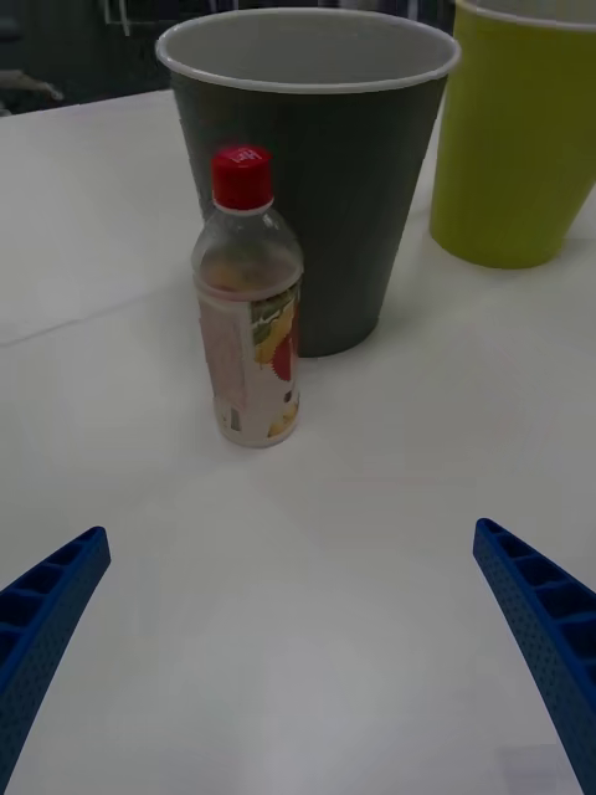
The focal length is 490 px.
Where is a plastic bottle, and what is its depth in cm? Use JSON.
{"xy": [250, 316], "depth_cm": 29.2}
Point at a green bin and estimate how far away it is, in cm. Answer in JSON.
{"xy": [522, 137], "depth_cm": 44.4}
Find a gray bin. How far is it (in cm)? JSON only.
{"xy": [306, 160], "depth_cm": 30.2}
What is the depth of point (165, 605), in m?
0.307
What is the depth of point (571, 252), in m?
0.568
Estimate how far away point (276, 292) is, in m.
0.286
